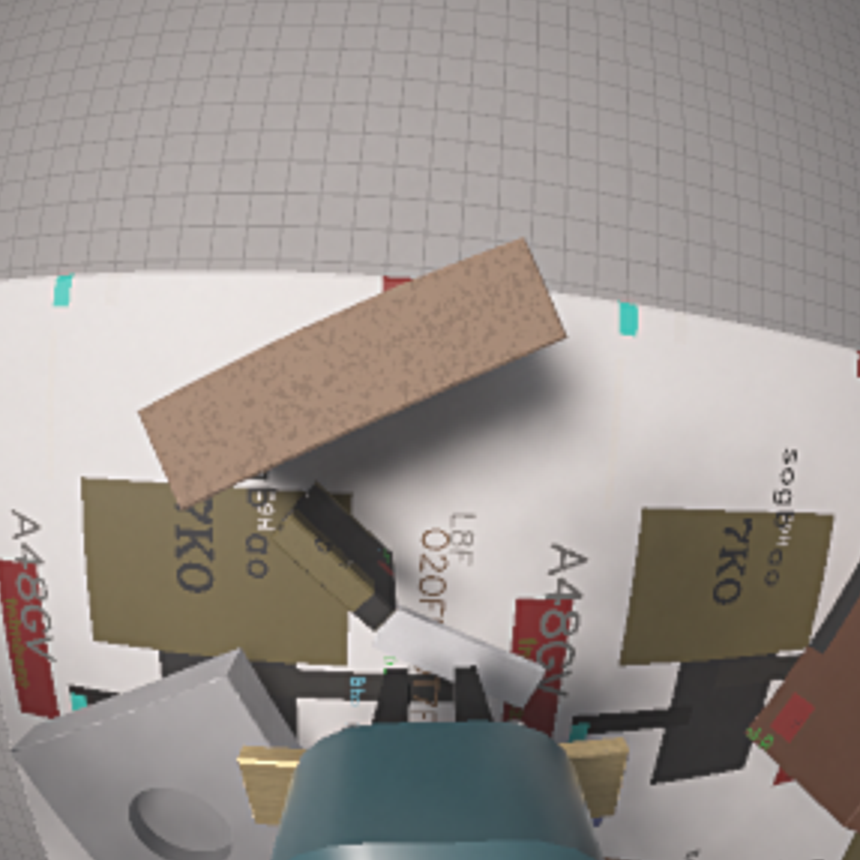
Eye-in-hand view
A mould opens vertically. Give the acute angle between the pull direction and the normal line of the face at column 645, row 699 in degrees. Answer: 0 degrees
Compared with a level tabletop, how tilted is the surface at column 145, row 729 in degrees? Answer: 0 degrees
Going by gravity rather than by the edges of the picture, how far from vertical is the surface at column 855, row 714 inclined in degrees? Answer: 0 degrees
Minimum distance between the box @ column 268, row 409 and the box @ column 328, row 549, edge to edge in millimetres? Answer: 12 mm
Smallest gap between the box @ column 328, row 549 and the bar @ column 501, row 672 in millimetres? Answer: 13 mm
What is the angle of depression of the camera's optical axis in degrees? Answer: 84 degrees
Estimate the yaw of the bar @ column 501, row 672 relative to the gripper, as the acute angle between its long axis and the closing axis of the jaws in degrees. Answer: 28 degrees
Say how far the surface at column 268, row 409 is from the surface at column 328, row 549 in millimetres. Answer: 37 mm
